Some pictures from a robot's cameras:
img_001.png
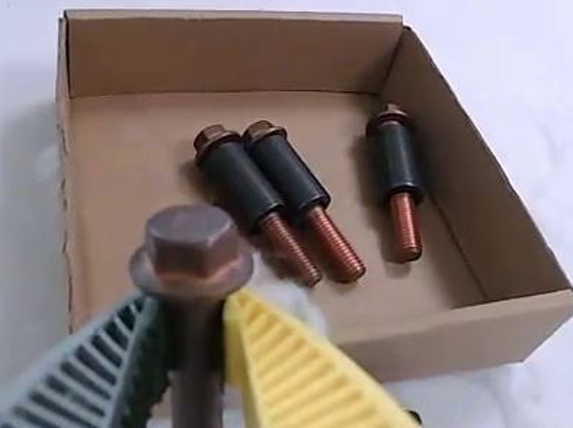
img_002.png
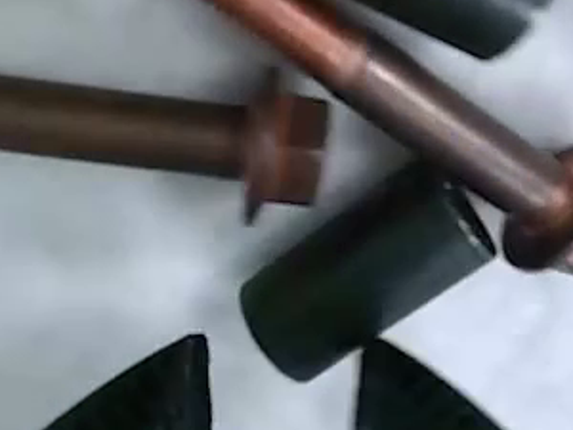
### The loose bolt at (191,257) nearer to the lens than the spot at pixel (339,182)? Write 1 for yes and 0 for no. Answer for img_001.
1

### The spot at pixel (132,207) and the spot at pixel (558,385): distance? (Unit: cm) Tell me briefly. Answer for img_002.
Around 8.0 cm.

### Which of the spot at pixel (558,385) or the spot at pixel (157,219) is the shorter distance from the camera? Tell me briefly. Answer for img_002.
Looks like the spot at pixel (157,219).

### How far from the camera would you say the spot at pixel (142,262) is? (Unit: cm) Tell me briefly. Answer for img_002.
The depth is 12.5 cm.

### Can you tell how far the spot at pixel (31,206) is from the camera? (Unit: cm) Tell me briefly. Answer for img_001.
I'd say 24.4 cm.

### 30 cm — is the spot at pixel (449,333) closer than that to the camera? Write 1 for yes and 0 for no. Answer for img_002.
1

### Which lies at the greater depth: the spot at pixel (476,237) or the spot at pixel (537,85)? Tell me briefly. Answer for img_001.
The spot at pixel (537,85) sits farther back.

